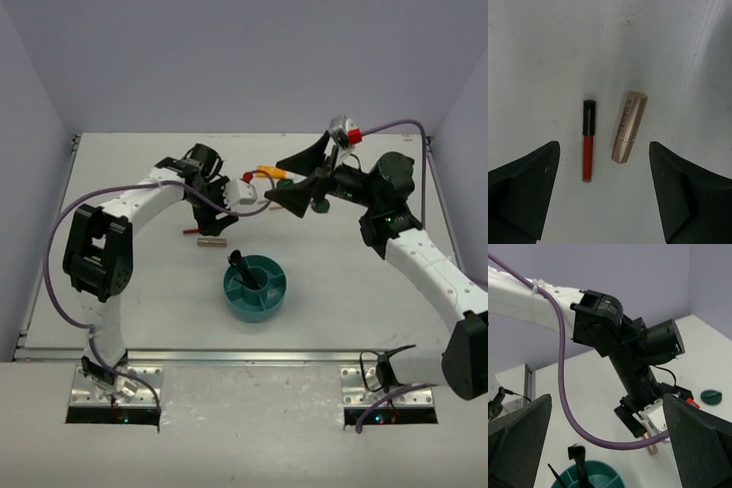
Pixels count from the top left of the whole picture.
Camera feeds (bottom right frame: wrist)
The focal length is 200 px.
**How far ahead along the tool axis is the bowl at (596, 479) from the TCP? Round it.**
0.02 m

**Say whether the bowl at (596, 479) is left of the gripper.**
yes

